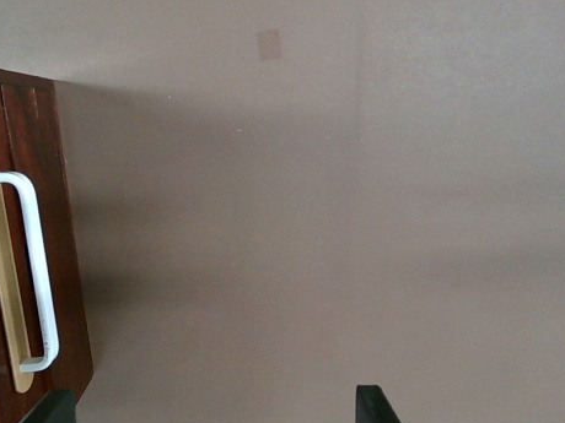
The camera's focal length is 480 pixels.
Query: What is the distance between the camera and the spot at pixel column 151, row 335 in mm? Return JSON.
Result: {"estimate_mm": 553}
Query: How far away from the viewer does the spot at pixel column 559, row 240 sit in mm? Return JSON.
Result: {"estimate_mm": 559}
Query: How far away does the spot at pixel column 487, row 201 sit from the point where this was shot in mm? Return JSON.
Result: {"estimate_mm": 544}
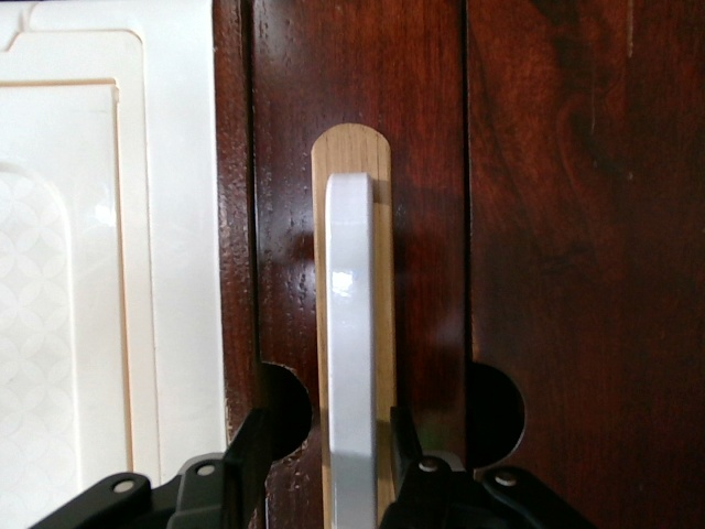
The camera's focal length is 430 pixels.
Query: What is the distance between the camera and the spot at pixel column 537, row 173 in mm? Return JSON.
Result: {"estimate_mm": 156}
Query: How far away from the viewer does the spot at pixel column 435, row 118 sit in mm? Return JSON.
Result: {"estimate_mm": 158}
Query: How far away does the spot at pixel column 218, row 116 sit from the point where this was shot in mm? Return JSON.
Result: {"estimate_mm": 163}
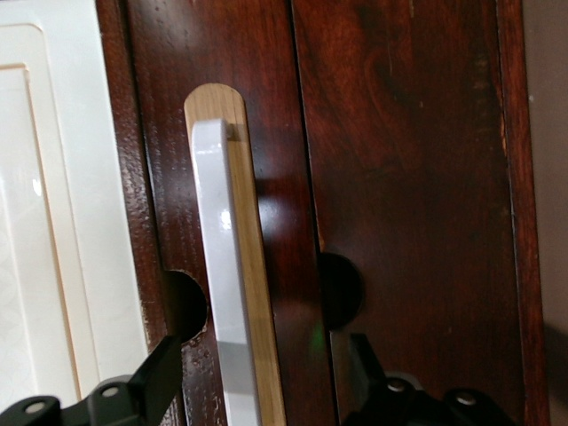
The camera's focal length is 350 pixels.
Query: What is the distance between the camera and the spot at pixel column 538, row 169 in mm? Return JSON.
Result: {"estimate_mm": 164}
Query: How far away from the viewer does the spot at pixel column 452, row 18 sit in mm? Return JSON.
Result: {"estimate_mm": 165}
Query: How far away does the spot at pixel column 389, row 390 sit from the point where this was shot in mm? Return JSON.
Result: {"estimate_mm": 104}
